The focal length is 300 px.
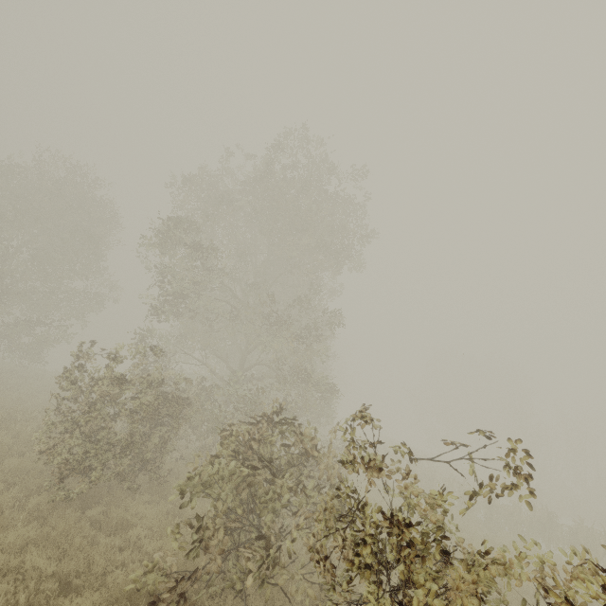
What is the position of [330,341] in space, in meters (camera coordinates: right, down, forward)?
(2.46, 3.37, 26.64)

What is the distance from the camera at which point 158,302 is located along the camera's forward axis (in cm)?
1359

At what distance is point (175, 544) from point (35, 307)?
82.6ft

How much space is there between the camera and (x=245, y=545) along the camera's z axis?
17.8 ft

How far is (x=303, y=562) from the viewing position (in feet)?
18.7

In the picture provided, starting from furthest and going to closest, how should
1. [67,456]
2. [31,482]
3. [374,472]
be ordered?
1. [31,482]
2. [67,456]
3. [374,472]

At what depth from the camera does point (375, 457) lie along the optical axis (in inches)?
107

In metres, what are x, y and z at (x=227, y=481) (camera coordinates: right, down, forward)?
(-1.37, 3.25, 5.52)

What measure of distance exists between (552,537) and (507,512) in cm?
210

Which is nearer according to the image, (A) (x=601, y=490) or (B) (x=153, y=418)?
(B) (x=153, y=418)

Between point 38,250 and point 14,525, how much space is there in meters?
20.7

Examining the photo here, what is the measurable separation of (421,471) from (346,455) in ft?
75.2

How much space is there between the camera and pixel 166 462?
1165 centimetres

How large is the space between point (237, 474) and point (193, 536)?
127 cm

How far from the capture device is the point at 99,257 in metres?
21.6

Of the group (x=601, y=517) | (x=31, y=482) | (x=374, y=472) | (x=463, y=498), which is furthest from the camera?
(x=601, y=517)

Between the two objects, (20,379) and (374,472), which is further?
(20,379)

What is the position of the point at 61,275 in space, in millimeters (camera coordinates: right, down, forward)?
(-15981, -1845, 20016)

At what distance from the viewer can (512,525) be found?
15.8 meters

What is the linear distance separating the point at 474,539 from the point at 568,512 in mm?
23625

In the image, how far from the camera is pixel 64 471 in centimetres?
723

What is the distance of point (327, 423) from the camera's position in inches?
727

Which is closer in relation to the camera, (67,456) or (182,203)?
(67,456)
